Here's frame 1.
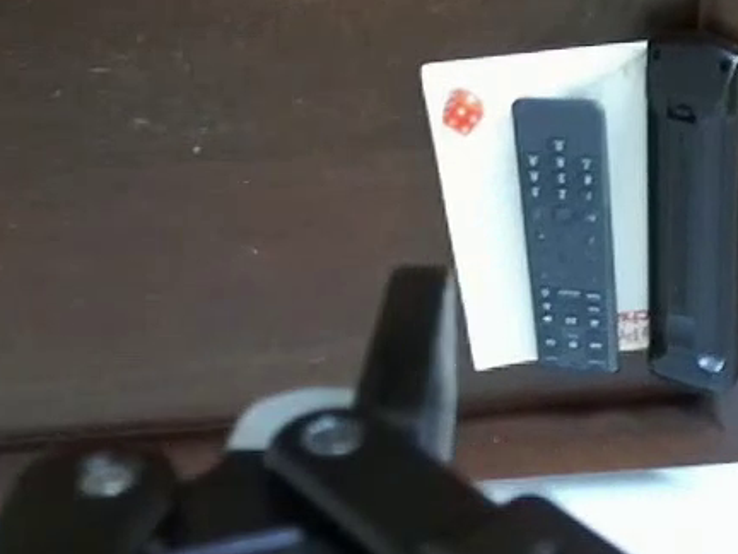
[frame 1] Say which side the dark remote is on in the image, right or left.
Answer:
right
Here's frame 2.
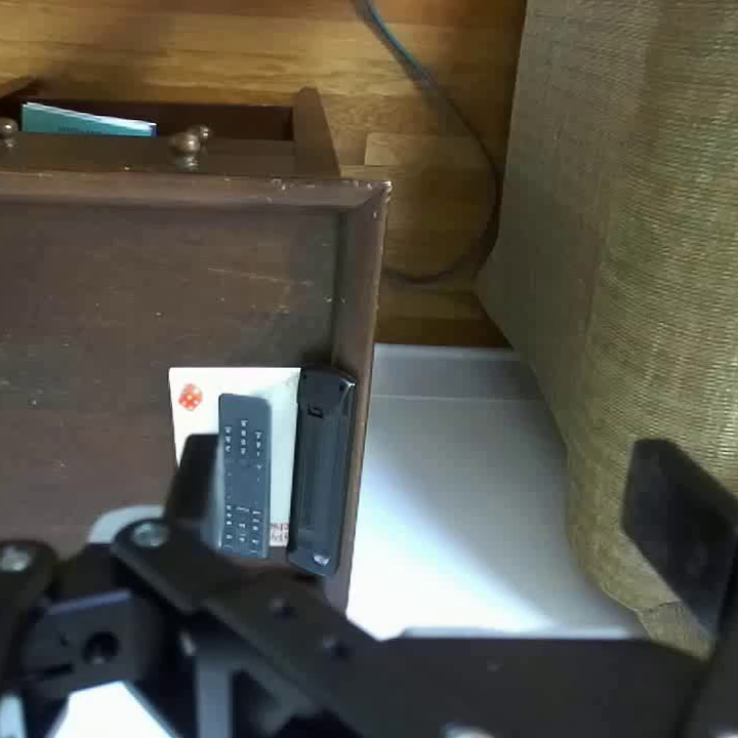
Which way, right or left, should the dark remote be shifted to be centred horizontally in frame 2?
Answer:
right
